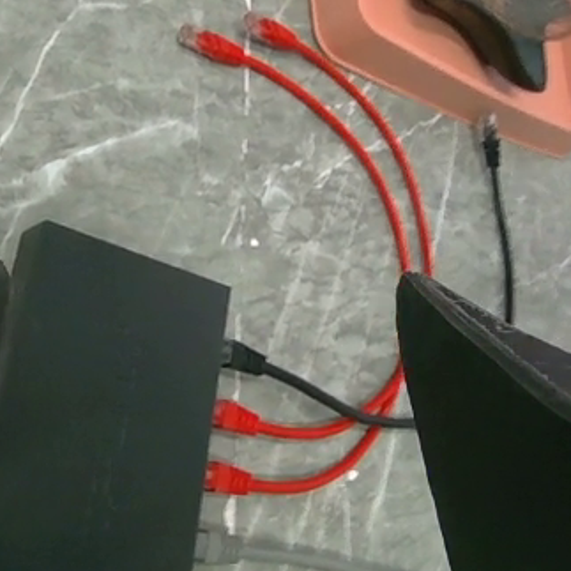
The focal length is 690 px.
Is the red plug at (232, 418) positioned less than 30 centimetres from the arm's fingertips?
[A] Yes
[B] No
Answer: [A]
